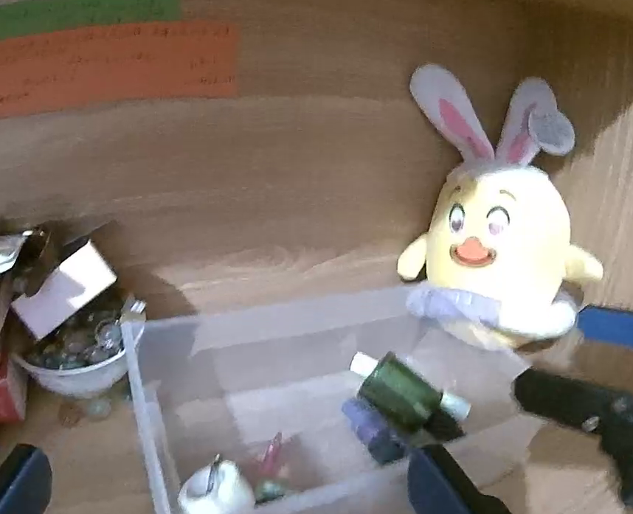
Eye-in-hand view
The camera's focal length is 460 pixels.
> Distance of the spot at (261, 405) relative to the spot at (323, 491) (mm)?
153 mm.
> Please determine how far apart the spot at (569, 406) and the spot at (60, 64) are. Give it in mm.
367 mm.
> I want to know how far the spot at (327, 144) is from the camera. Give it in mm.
408 mm.
